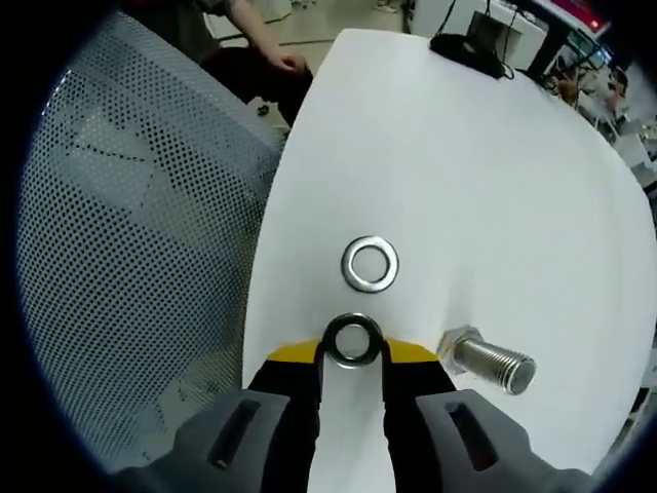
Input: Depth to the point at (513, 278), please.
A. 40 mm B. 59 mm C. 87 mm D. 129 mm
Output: D.
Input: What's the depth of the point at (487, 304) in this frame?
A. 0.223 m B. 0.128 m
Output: B.
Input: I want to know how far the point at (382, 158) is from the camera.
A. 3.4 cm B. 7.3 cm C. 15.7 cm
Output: C.
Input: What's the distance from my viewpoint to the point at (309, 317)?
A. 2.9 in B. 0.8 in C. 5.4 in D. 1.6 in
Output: C.
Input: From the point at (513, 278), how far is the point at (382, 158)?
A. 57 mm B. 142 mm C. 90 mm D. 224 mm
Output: B.
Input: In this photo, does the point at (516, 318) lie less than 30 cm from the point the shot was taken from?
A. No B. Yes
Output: B.
